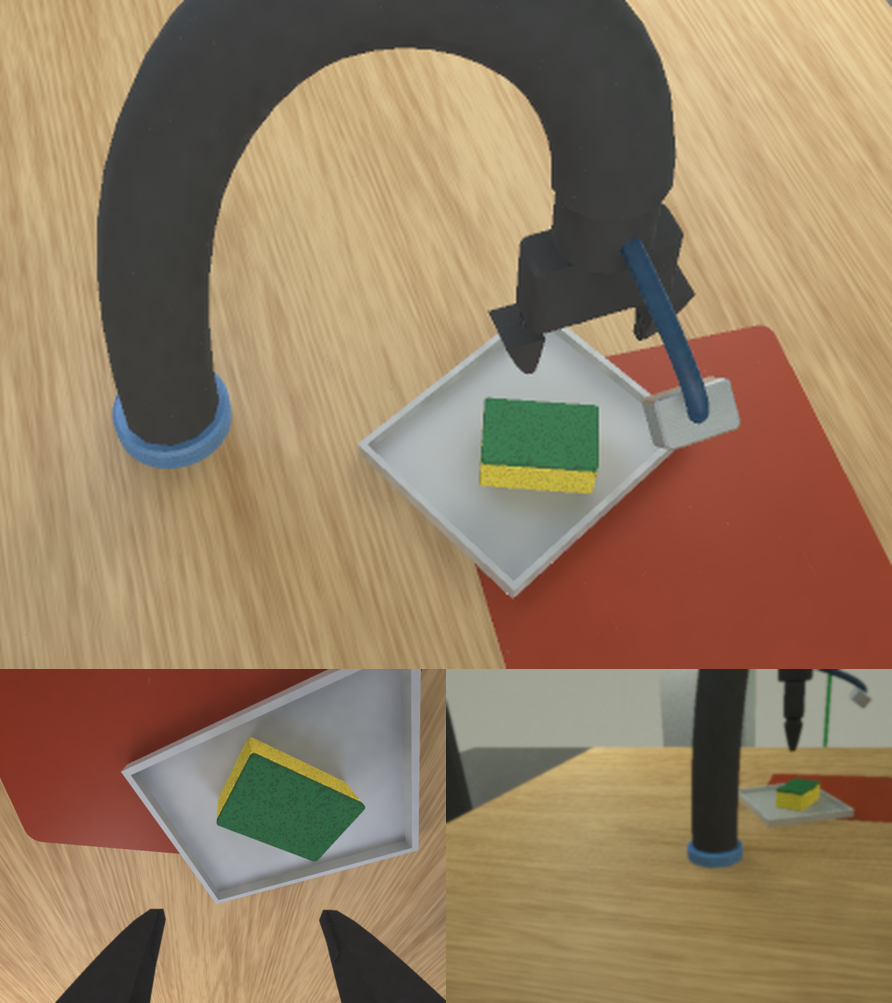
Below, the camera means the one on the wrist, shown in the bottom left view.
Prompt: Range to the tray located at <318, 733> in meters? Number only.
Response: 0.180

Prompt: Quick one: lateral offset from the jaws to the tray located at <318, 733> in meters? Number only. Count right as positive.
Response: 0.057

